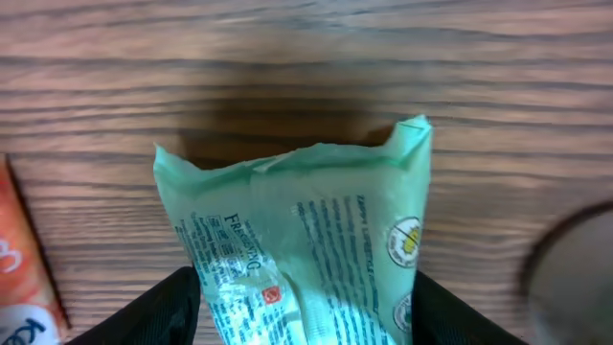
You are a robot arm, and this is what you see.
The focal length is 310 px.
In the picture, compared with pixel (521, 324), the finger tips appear higher.
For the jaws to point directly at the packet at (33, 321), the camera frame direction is down.
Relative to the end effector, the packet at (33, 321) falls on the left.
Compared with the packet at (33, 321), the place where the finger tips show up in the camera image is higher.
